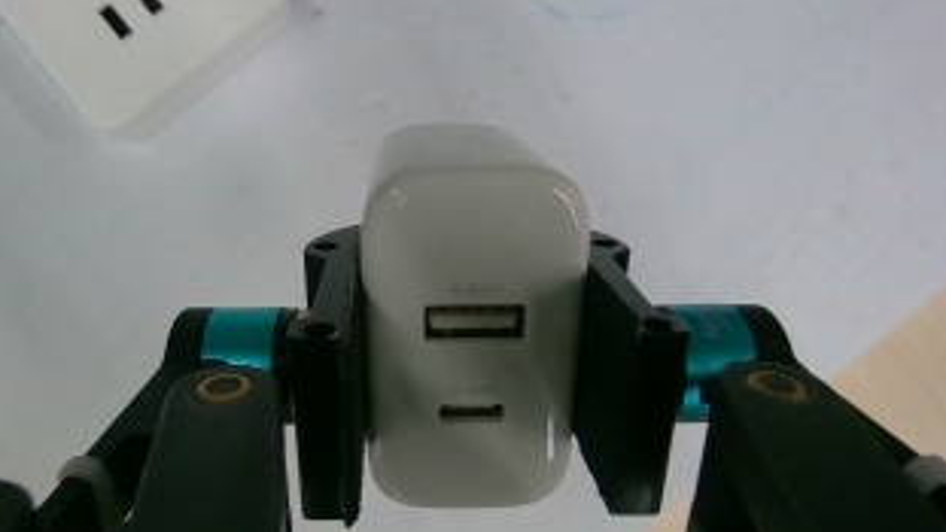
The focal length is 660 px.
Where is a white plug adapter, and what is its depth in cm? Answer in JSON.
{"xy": [473, 232], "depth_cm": 9.1}
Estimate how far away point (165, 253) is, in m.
0.266
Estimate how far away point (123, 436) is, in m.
0.076
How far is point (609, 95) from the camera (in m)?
0.278
